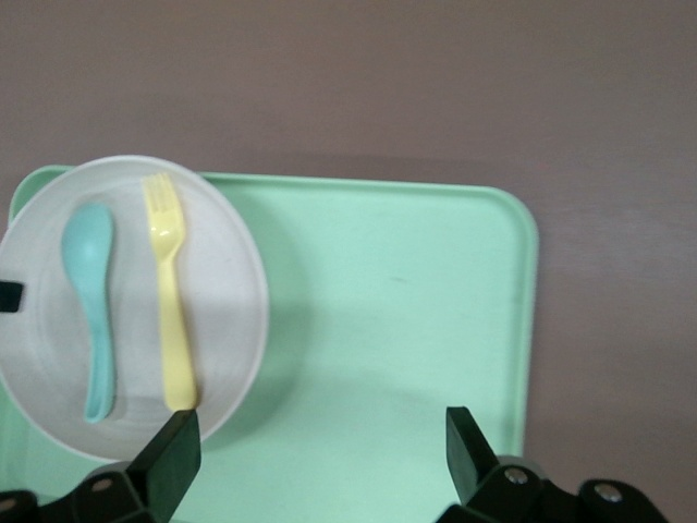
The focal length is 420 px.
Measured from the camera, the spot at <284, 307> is 289 millimetres away.
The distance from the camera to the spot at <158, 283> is 302 millimetres.
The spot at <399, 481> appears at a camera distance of 274 millimetres.
